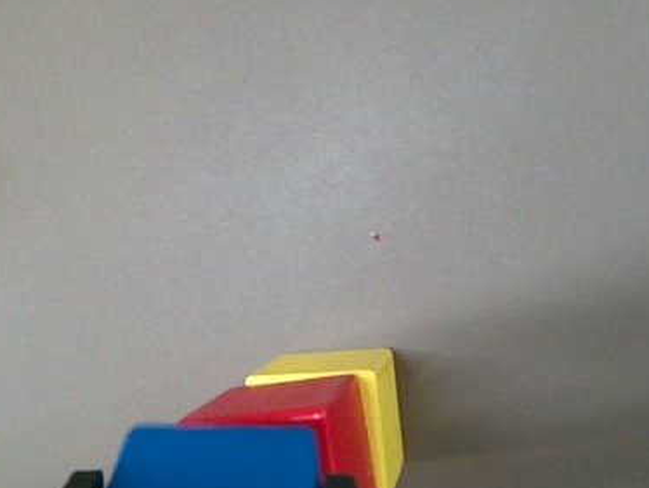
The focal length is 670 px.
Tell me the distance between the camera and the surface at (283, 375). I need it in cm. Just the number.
24.5
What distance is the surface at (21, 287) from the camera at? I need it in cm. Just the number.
32.0
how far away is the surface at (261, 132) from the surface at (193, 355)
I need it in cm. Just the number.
10.4
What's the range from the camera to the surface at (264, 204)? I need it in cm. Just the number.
29.2
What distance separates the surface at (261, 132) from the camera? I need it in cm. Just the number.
29.2
